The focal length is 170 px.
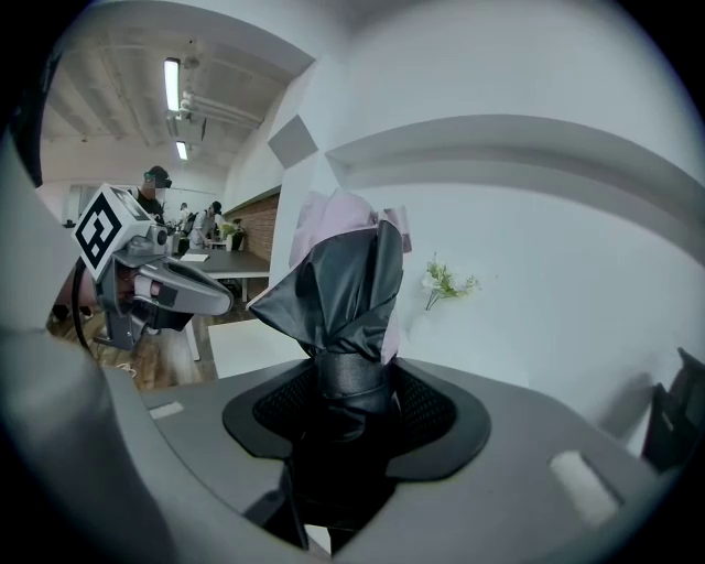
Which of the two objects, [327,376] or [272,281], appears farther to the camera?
[272,281]

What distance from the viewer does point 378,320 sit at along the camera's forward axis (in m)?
0.10

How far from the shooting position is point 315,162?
27.11 inches

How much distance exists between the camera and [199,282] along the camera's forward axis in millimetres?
143

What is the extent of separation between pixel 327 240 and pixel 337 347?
0.07 meters

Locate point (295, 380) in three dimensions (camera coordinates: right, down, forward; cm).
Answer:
(-3.3, 5.6, 8.1)

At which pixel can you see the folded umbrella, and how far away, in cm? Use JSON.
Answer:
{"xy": [342, 285], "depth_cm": 9.6}

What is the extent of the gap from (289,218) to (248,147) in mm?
2843

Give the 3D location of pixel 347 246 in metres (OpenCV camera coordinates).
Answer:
(-0.004, -0.020, 0.100)

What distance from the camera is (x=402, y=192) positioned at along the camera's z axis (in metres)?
0.61

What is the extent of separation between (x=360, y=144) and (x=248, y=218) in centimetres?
225.2

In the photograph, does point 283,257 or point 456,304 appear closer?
point 456,304

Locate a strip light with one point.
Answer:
(172,83)

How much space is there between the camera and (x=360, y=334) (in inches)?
3.66

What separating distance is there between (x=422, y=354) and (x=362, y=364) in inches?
18.58

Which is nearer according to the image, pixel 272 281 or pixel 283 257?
pixel 283 257

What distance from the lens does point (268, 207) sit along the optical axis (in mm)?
1599

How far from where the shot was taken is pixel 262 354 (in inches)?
13.98

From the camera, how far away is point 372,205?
709 mm
